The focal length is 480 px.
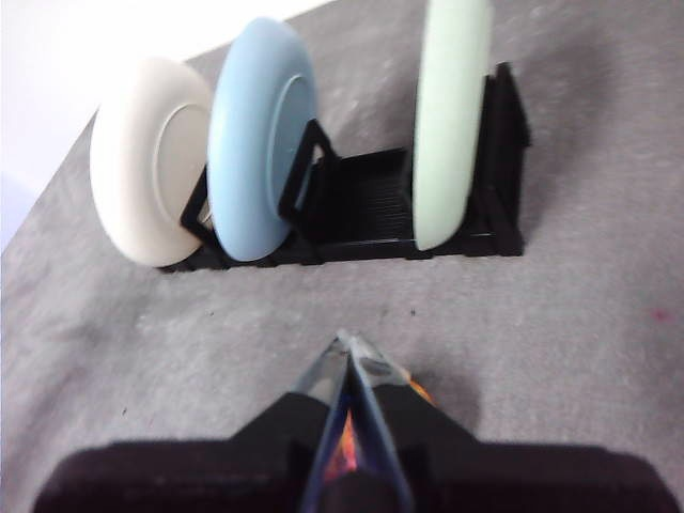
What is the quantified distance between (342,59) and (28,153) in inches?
26.88

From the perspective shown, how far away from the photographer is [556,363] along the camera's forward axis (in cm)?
30.2

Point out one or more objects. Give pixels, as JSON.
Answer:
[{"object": "apple", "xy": [345, 441]}]

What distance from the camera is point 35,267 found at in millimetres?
728

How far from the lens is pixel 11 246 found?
2.684 ft

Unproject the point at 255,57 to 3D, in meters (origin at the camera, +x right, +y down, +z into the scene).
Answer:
(-0.063, -0.133, 0.324)

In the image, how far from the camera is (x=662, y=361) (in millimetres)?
275

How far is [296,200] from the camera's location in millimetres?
413

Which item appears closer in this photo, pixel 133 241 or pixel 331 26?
pixel 133 241

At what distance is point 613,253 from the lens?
1.052 ft

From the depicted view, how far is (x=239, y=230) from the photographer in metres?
0.355

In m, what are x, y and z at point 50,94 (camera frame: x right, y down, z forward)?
(-0.574, -0.308, 0.925)

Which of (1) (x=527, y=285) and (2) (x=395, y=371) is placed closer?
(2) (x=395, y=371)

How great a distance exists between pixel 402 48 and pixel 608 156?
0.302 m

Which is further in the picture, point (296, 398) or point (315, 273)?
point (315, 273)

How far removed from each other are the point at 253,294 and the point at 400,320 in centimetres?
16.3

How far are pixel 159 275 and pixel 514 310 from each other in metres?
0.405

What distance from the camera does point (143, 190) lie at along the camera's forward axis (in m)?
0.408
